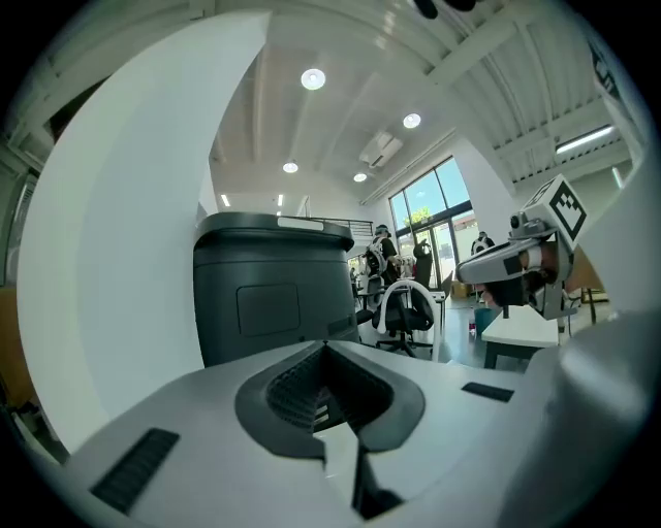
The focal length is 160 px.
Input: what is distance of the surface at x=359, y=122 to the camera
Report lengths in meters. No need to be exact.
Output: approx. 3.4 m
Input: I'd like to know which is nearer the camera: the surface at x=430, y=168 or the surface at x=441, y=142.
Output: the surface at x=441, y=142
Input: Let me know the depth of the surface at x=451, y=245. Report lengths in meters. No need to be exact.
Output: approx. 4.1 m
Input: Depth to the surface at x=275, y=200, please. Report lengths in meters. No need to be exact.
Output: approx. 5.3 m
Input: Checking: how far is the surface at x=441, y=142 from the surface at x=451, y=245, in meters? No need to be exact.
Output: approx. 3.1 m
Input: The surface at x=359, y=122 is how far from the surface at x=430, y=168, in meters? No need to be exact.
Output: approx. 2.7 m
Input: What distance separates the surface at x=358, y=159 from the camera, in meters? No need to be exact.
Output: approx. 4.9 m
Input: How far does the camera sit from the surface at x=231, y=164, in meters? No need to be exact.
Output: approx. 4.3 m
